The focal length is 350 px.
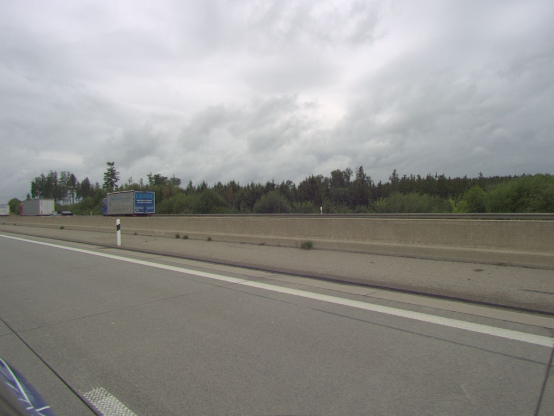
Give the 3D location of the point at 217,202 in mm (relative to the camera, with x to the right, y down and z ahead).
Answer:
(-13511, -1265, 78955)

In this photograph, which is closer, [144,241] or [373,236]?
[373,236]

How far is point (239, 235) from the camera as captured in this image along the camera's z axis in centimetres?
1244

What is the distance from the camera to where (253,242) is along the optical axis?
38.9 feet

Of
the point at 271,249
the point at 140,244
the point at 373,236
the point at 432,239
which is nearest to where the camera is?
the point at 432,239

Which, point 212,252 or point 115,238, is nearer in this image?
point 212,252

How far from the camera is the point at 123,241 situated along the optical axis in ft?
53.8

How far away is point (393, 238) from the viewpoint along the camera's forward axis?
8.50 m

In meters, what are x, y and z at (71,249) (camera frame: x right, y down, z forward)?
(-8.41, 1.64, 14.43)

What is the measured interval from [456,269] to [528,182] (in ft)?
147

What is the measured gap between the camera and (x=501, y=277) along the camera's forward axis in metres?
6.17

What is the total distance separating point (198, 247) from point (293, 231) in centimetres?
379

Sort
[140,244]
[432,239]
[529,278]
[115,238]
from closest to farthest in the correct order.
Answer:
[529,278]
[432,239]
[140,244]
[115,238]

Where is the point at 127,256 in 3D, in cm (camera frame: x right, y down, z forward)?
(-501, 158, 1179)

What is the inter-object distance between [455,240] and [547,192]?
38181 mm

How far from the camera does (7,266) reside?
32.6 feet

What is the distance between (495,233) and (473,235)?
1.34 ft

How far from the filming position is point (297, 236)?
419 inches

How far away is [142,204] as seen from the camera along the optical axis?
127ft

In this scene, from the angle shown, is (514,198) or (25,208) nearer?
(514,198)

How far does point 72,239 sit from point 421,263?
18464 mm

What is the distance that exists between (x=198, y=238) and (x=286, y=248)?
4.82 metres

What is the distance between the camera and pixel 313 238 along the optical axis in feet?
33.5
